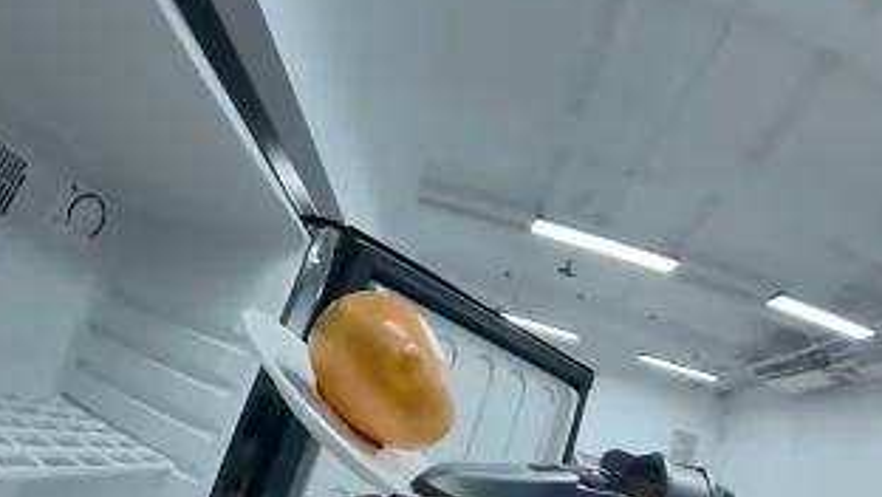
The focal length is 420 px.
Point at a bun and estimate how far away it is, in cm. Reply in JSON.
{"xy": [380, 368], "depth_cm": 19.8}
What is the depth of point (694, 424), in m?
5.643
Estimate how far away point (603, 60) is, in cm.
248.9
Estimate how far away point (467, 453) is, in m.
0.461
